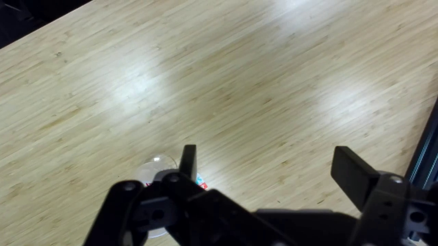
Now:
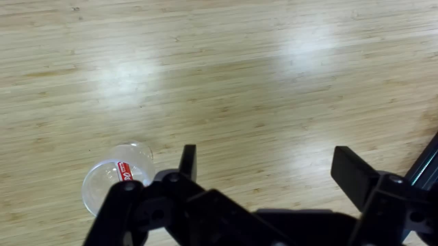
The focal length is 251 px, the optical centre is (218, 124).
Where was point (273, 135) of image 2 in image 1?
[283, 105]
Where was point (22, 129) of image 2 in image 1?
[55, 177]
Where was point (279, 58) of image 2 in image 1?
[264, 28]
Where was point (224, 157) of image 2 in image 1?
[243, 142]
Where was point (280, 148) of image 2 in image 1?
[295, 115]
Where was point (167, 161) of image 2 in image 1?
hidden
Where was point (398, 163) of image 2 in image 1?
[426, 89]
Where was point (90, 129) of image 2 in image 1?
[112, 157]
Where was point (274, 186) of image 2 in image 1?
[301, 154]
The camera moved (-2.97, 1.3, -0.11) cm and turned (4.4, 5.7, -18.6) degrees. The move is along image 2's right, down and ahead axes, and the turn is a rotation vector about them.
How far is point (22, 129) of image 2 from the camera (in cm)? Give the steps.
In image 1: (55, 177)
Lens distortion: small
With the camera's turn undone = (55, 177) rotated by (-4.4, -5.7, 18.6) degrees = (2, 138)
Parallax in x = 2 - 22 = -20 px
Pixels from centre = 2 - 218 = -216 px
Depth = (focal length · move right - pixels from centre · move ahead) / parallax = (251 · (-2.97) - (-216) · (-0.11)) / (-20) = (-745.47 - 23.76) / (-20) = -769.23 / (-20) = 38.5 cm
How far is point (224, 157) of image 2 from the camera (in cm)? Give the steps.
In image 1: (243, 142)
Lens distortion: small
With the camera's turn undone = (243, 142) rotated by (-4.4, -5.7, 18.6) degrees = (208, 164)
Parallax in x = 208 - 224 = -16 px
Pixels from centre = 208 - 218 = -10 px
Depth = (focal length · move right - pixels from centre · move ahead) / parallax = (251 · (-2.97) - (-10) · (-0.11)) / (-16) = (-745.47 - 1.1) / (-16) = -746.57 / (-16) = 46.7 cm
